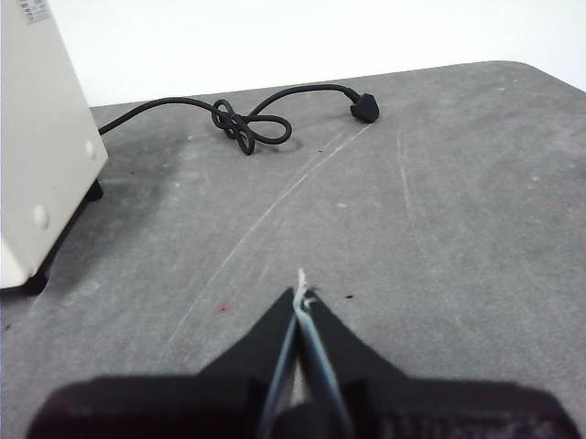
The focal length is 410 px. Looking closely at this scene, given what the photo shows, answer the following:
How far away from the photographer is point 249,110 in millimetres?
616

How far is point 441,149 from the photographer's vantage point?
1.487ft

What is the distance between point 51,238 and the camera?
318 millimetres

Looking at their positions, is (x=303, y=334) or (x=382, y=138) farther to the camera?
(x=382, y=138)

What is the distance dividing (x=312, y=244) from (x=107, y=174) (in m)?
0.28

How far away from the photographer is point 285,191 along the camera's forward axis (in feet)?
1.35

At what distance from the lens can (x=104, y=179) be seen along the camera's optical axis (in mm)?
468

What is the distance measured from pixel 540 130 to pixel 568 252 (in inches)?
8.81

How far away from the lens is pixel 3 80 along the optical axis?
0.28 metres

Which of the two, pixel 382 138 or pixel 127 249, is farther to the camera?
pixel 382 138

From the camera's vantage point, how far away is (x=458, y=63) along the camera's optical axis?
699mm

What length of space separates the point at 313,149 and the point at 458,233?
8.40 inches

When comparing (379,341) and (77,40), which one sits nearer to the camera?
(379,341)

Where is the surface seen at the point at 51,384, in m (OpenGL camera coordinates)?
(-0.149, -0.100, -0.249)

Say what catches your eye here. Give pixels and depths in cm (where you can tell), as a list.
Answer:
- cord (244, 123)
- oven (37, 165): 31.2 cm

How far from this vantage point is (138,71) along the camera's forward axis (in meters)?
0.67

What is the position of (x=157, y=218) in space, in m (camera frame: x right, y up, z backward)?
(-0.136, 0.000, -0.393)

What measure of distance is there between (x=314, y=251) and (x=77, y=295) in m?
0.18
